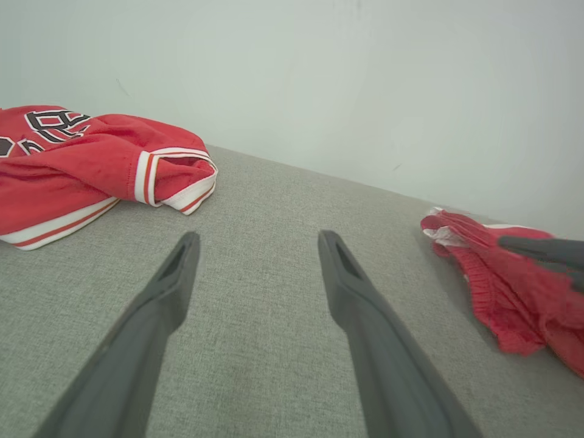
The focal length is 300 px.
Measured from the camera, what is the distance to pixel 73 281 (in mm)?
183

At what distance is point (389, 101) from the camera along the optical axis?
599mm

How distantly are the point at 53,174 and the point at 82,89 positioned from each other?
0.490m

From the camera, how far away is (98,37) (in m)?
0.515

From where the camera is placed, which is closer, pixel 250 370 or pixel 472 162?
pixel 250 370

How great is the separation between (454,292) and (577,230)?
700 mm

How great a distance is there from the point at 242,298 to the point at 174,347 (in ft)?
0.194

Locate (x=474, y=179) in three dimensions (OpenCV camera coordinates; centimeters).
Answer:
(39.3, -8.5, 68.2)

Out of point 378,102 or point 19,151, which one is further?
point 378,102

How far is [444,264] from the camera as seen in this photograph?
12.88 inches

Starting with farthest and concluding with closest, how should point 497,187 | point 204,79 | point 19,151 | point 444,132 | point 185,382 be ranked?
point 497,187 > point 444,132 > point 204,79 > point 19,151 > point 185,382

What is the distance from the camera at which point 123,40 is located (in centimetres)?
52.2

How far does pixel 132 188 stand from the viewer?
234 mm

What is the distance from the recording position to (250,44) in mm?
541

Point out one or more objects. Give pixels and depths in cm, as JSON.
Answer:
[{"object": "folded garment", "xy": [510, 303], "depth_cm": 25.1}]

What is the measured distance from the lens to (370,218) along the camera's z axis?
36.8 centimetres

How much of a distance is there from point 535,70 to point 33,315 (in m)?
0.812

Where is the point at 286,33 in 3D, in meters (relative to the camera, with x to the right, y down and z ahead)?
(-0.011, -0.332, 0.536)
